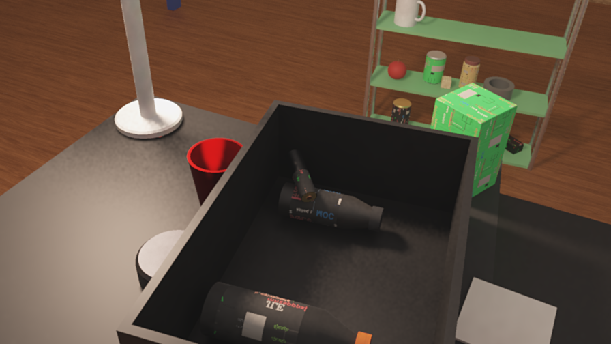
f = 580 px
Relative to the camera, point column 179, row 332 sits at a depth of 22.3 in.
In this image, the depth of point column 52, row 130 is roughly 92.0 in.
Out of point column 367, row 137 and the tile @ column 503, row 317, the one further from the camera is point column 367, row 137.
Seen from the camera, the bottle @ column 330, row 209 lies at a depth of 27.8 in.
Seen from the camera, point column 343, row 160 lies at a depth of 30.0 in.
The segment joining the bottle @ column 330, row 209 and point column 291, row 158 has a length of 3.3 in.
